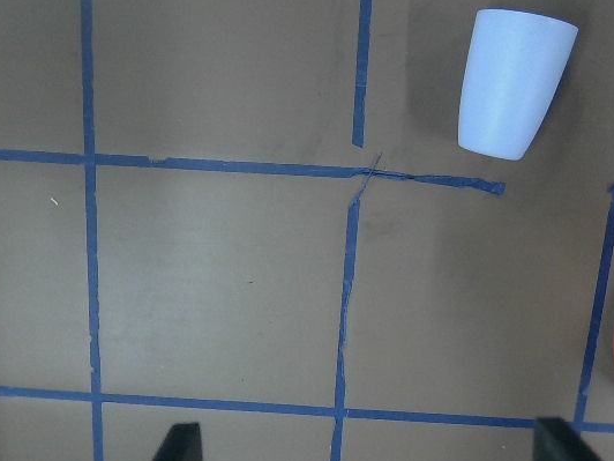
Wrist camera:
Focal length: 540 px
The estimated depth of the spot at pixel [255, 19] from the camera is 46.9 centimetres.
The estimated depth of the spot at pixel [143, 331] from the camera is 52.3 centimetres.
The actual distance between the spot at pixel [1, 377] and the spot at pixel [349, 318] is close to 35.1 centimetres.
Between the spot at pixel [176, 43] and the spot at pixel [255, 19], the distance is 7.3 centimetres.
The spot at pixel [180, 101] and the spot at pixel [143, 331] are 22.1 centimetres apart.
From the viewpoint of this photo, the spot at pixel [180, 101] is 48.4 centimetres away.
